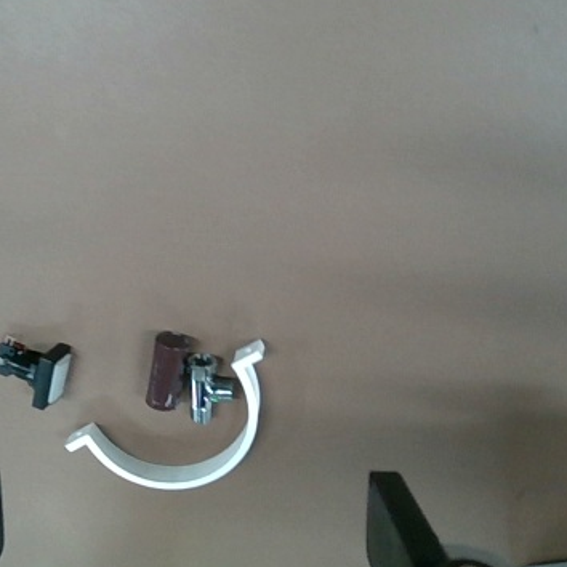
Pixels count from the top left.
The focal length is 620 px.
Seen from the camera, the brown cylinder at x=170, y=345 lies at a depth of 508 millimetres.
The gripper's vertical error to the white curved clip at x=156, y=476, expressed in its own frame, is 157 millimetres down.
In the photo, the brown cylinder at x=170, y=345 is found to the left of the gripper.
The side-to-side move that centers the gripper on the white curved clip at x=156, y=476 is 51 millimetres to the left.
